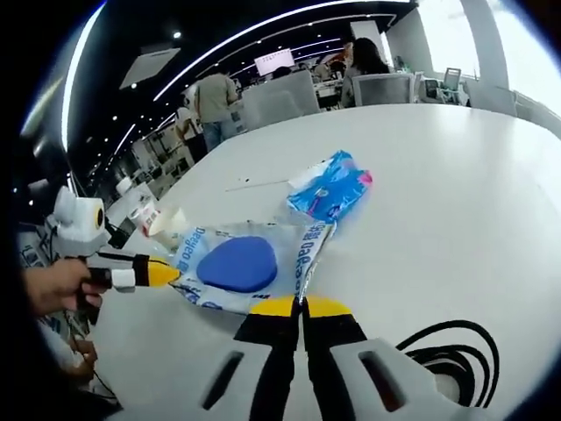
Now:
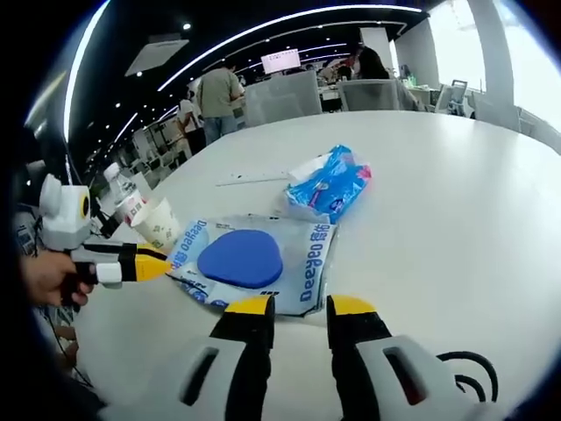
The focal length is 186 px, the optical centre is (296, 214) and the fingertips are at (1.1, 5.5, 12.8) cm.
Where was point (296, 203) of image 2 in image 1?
[296, 210]
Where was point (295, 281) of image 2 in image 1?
[288, 284]
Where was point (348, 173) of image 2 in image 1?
[348, 178]
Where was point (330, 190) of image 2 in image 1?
[329, 197]
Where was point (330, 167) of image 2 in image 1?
[331, 173]
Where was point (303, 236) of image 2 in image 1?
[297, 241]
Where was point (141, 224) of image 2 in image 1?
[160, 233]
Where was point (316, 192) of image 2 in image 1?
[315, 199]
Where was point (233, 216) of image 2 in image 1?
[233, 223]
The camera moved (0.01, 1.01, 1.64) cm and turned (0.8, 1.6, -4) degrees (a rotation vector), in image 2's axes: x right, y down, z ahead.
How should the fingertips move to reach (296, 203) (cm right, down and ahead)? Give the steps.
In image 1: (296, 210)
Lens distortion: small
Corrected for the turn = (296, 210) rotated by (-0.8, -1.6, 4) degrees = (291, 212)
Parallax in y = 212 - 203 = 9 px, too small to triangulate
Depth ≈ 22.0 cm
Right of the camera = (x - centre x) · depth / focal length = (296 - 296) · 22.0 / 186 = 0.0 cm
Down from the camera = (y - centre y) · depth / focal length = (203 - 214) · 22.0 / 186 = -1.3 cm
From the fingertips = (right, down, depth) - fingertips = (0.0, -1.3, 22.0) - (1.1, 5.5, 12.8) = (-1.1, -6.8, 9.2) cm
Is that point where the fingertips would close? no
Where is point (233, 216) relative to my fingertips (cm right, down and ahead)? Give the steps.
In image 1: (233, 223)
Lens distortion: small
Corrected for the turn = (233, 223) rotated by (-0.8, -1.6, 4) degrees = (227, 221)
Parallax in x = 227 - 233 = -6 px, too small to triangulate
Depth ≈ 26.1 cm
Right of the camera ≈ -9.2 cm
Down from the camera ≈ 0.3 cm
From the fingertips = (right, down, depth) - fingertips = (-9.2, 0.3, 26.1) - (1.1, 5.5, 12.8) = (-10.3, -5.2, 13.3) cm
Is that point where the fingertips would close? no
